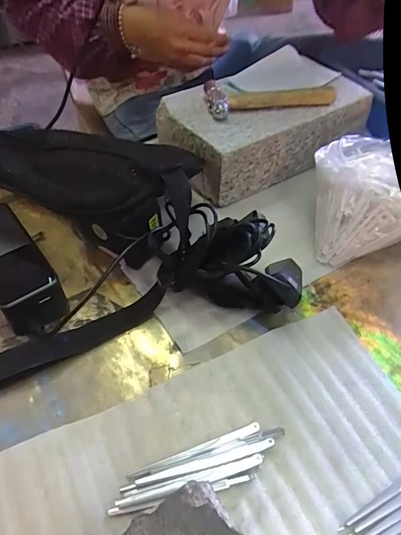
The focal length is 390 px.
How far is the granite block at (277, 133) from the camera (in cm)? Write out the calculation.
Edges: (190, 181), (371, 100)
Real size ≈ 25.6 cm
Size in pixels = √((371 - 190)² + (181 - 100)²) = 198 px
Depth = focal length · real size / size in pixels = 390 · 25.6 / 198 = 50.4 cm
